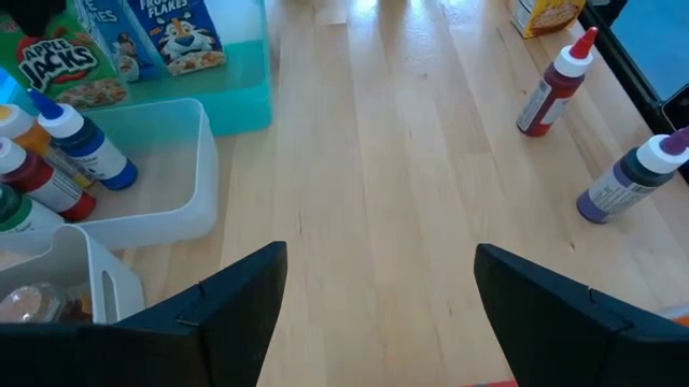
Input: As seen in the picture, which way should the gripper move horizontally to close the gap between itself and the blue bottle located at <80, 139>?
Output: left
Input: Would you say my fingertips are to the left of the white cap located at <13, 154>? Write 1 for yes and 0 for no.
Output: 0
